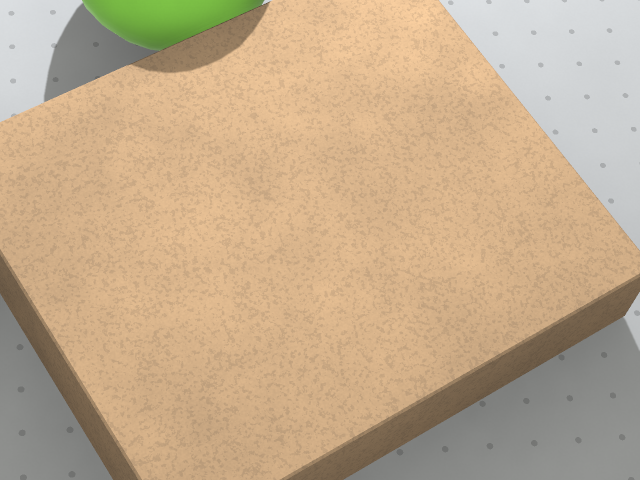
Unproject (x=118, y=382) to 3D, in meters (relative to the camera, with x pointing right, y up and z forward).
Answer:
(-0.061, -0.043, 0.482)

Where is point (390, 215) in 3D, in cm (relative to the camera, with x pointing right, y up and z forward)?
(2.3, 0.8, 52.2)

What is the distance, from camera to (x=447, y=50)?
1.829ft

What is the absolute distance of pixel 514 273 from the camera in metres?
0.516

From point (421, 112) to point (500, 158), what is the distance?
31mm

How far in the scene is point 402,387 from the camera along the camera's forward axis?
19.38 inches

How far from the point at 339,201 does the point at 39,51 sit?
137 mm

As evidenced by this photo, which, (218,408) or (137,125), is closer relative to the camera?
(218,408)

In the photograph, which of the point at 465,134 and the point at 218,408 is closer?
the point at 218,408

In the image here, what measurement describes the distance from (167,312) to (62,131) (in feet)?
0.246

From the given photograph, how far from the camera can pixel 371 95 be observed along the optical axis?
1.786 feet

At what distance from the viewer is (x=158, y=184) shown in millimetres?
518

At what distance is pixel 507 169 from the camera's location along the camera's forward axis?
536 mm

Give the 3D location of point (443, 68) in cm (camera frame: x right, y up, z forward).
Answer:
(4.3, 6.0, 55.3)

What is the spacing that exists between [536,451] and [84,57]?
0.217m

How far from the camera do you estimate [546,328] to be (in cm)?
50.8

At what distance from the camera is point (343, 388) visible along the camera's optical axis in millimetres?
490

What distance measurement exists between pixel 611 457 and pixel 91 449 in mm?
172

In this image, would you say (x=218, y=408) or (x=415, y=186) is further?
(x=415, y=186)

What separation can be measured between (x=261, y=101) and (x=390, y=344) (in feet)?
0.323

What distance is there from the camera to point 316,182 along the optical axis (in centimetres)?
52.5
